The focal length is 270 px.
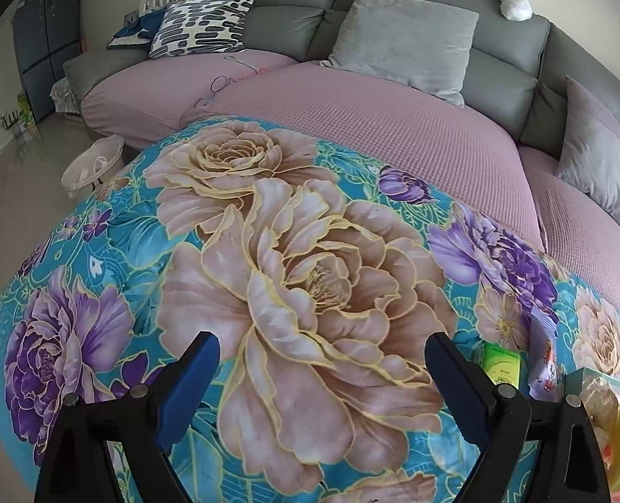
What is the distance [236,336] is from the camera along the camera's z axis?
0.648ft

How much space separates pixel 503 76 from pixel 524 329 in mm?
808

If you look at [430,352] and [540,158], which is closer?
[430,352]

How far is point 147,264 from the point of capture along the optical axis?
0.22 meters

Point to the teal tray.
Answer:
[580, 376]

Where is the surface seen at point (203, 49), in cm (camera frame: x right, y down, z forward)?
(-38.9, -72.9, 71.4)

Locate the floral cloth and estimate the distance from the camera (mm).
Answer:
[304, 275], 231 mm

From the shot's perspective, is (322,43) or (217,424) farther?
(322,43)

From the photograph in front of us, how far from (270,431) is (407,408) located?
10.3 cm

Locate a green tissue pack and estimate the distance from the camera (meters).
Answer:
(502, 367), 0.167 meters

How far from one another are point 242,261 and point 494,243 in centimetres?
29.0

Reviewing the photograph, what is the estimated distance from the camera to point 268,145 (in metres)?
0.34

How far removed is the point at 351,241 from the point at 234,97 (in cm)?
44.0

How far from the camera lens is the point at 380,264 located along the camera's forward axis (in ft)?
0.81

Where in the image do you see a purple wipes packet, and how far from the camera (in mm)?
(541, 367), 159 mm

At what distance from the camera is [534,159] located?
21.44 inches

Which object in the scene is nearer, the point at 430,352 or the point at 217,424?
the point at 430,352

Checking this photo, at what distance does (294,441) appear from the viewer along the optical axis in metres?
0.16

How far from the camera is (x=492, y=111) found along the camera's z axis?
61.0 centimetres

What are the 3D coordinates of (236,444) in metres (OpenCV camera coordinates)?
(-0.053, 0.135, 0.150)

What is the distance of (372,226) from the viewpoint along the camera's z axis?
0.27 metres
